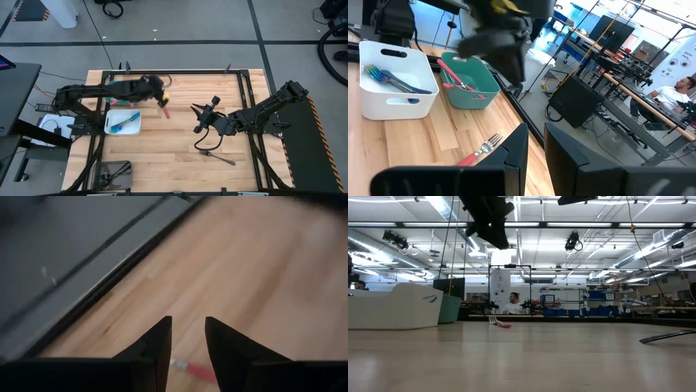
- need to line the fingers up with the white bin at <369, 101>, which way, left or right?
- left
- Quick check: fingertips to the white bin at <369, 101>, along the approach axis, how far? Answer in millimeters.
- 204 mm
